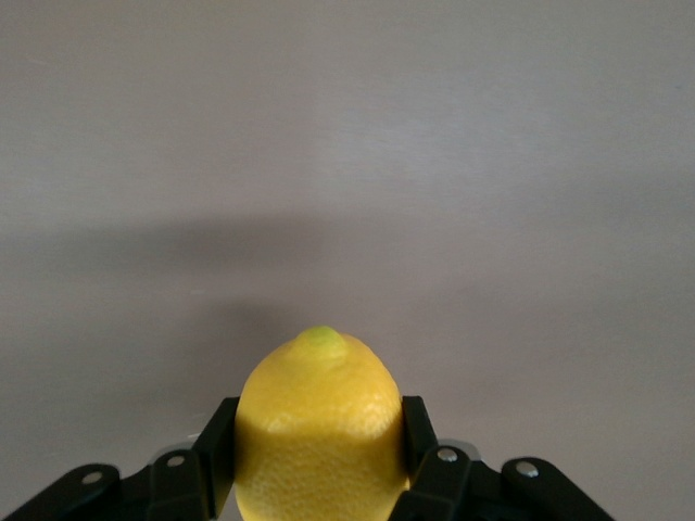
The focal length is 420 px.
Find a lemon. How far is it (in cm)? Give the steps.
Pixel: (319, 420)
Edges: (235, 423), (402, 423)
Size in the image = 402 - 235 = 167 px
True size ~ 5.4 cm
Depth = focal length * true size / size in the image = 420 * 5.4 / 167 = 13.6 cm
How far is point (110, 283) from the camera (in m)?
0.253
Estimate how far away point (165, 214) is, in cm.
24.7
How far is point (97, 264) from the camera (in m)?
0.250
